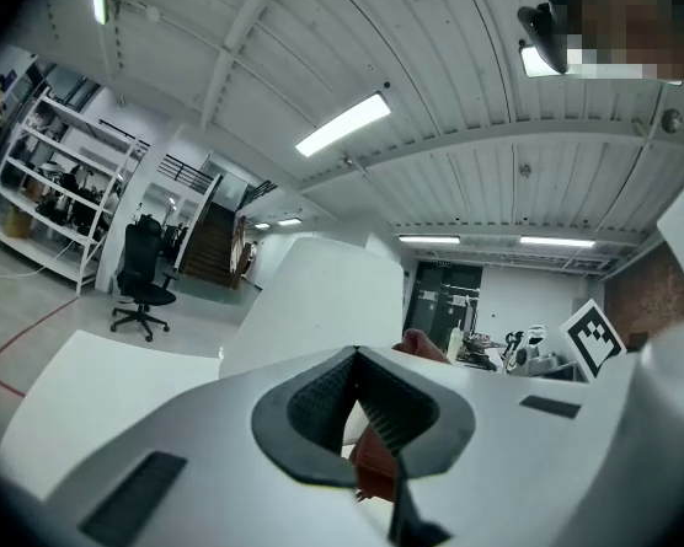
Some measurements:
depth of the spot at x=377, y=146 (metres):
2.0
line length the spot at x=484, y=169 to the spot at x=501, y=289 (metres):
3.3
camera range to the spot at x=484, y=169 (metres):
1.7
